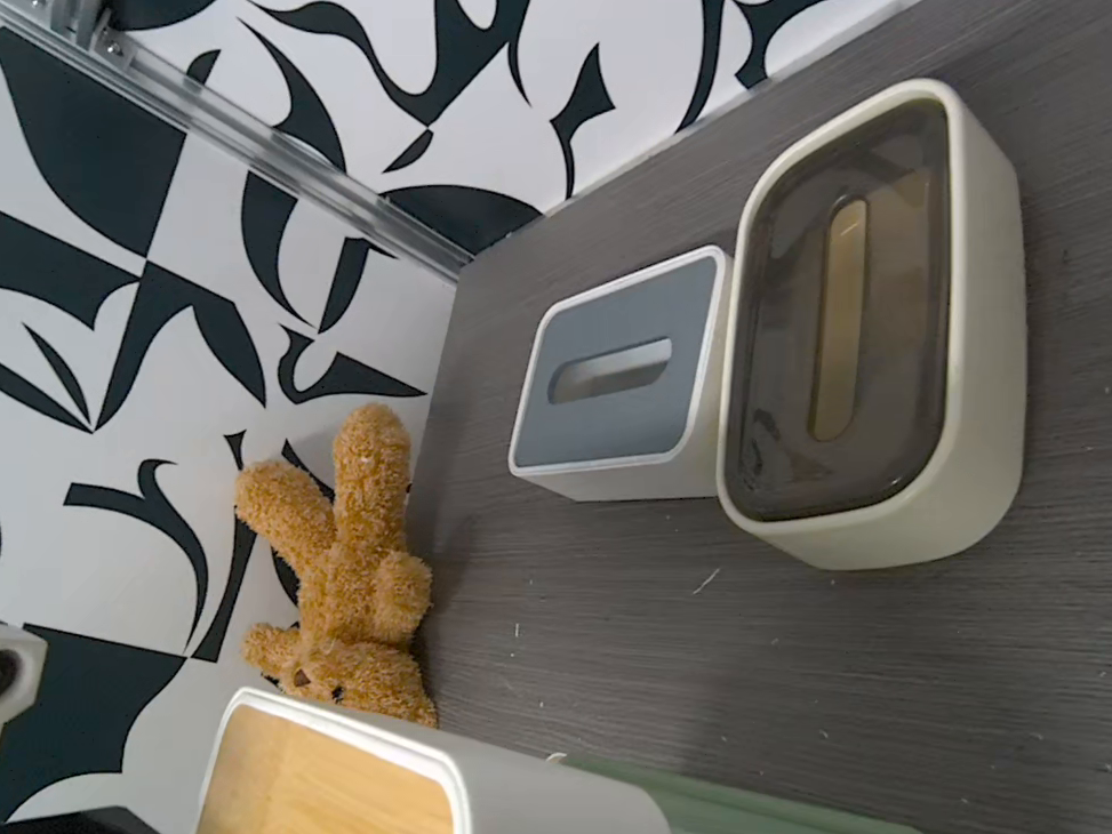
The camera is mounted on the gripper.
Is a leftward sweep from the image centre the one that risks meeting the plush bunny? Yes
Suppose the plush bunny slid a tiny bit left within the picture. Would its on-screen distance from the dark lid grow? Yes
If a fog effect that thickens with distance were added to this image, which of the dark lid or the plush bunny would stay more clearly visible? The dark lid
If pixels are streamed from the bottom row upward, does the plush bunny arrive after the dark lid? No
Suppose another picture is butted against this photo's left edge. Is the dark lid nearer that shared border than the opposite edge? No
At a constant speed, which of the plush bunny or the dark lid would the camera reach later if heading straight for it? The plush bunny
